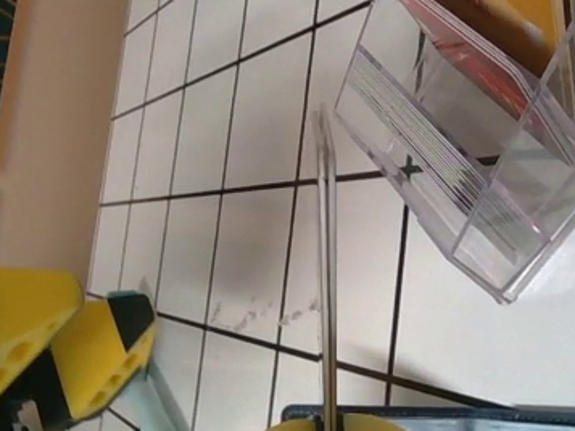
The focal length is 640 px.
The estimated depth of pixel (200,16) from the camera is 56 cm.
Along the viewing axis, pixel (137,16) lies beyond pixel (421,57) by 41 cm.
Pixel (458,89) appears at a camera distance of 29 cm.
